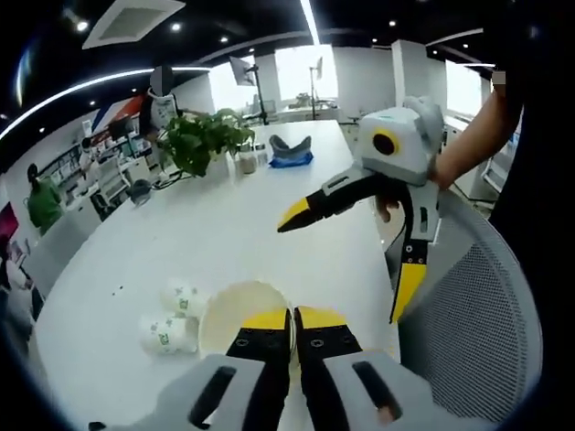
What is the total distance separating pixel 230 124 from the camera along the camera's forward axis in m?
0.67

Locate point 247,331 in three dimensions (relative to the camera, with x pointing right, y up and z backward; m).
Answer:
(-0.019, -0.054, -0.077)

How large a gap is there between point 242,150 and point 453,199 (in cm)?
71.1

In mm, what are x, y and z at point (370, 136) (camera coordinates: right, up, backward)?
(78, 74, -159)

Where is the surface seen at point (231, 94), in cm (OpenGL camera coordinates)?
(-159.8, 342.6, -457.2)

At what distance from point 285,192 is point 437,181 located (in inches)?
17.98

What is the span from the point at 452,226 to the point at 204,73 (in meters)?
6.52

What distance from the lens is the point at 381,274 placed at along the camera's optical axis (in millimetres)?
307

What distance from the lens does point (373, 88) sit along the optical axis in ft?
13.18

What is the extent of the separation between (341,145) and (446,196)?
2.596 ft

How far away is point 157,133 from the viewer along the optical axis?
112.5cm

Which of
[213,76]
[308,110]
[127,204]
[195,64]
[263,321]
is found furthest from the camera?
[213,76]

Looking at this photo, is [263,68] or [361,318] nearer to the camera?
[361,318]

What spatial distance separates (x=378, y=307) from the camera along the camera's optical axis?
0.26 m

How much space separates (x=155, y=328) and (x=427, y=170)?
38.6 cm

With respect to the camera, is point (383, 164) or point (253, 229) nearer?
point (383, 164)

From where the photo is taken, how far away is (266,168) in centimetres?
78.2

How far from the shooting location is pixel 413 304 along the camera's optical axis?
253 millimetres

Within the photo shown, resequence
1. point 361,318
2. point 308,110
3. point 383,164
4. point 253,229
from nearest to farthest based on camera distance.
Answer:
point 383,164 < point 361,318 < point 253,229 < point 308,110

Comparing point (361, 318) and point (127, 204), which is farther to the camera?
point (127, 204)

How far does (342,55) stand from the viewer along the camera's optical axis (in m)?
3.73

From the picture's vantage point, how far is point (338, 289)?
0.984 feet

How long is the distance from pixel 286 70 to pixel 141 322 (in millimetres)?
5815
